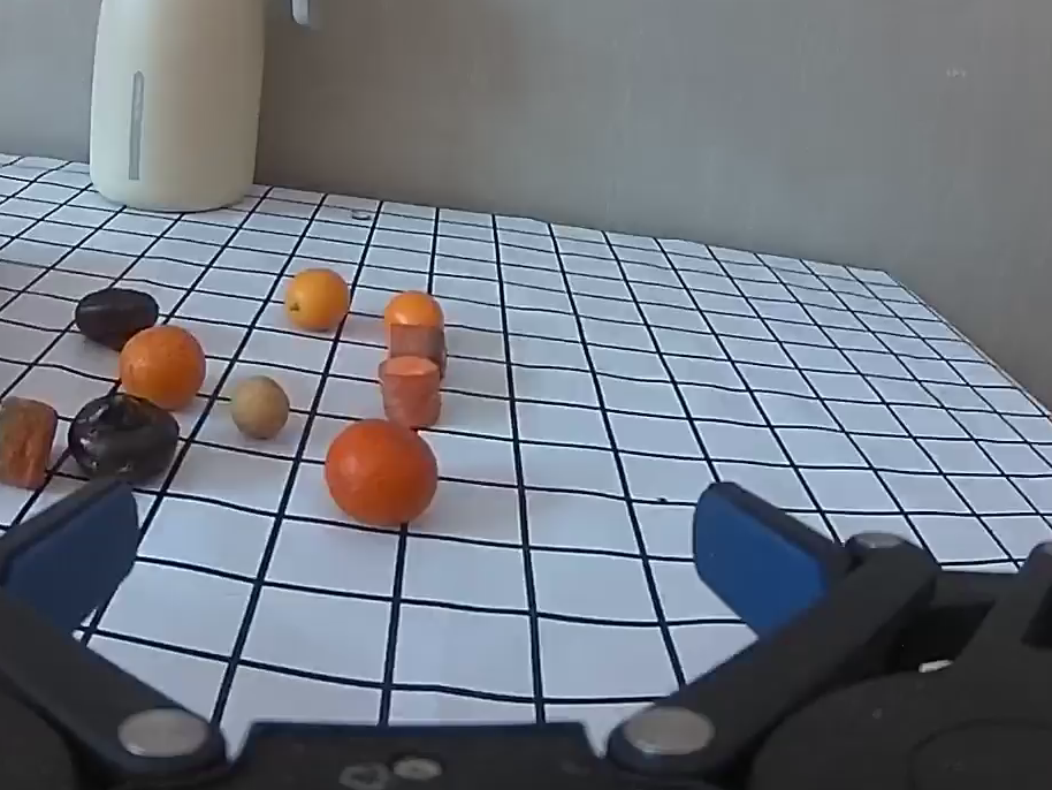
For the slowest grab of the cream thermos jug, should the gripper parked at the right or left edge of the picture be used? Answer: right
If a robot sorting these two by position mixed up its rule and ordered them right-to-left instead of left-to-right, which comes first, the cream thermos jug or the large orange at (x=379, y=466)? Answer: the large orange
Assuming the cream thermos jug and the large orange at (x=379, y=466) were identical in real size, which would cover fewer pixels, the large orange at (x=379, y=466) or the cream thermos jug? Answer: the cream thermos jug
Using pixel coordinates with the origin at the top-left corner, does the large orange at (x=379, y=466) have a larger x value than the dark oval fruit at (x=109, y=316)? Answer: yes
Taking image rows numbered from the bottom, is the row of the cream thermos jug minus the row of the large orange at (x=379, y=466) negative or positive? Answer: positive
Would the cream thermos jug need a longer hook than the large orange at (x=379, y=466) to pull it in to the camera? Answer: yes
